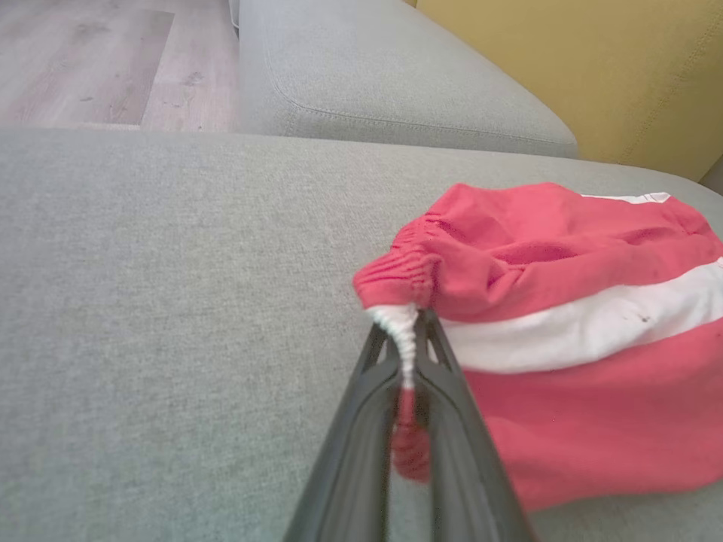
Query: what depth is pixel 706,294 at
Give it in m.
Result: 0.17
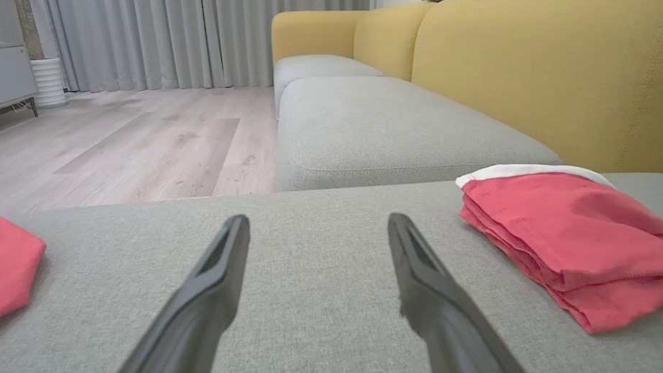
Query: what depth is pixel 140,113 at
Give it in m.
Result: 2.48
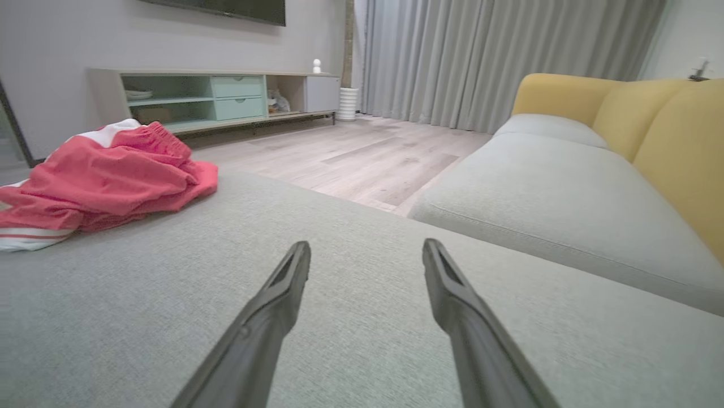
Query: what depth is pixel 382,183 at
Give it in m.
Result: 1.60
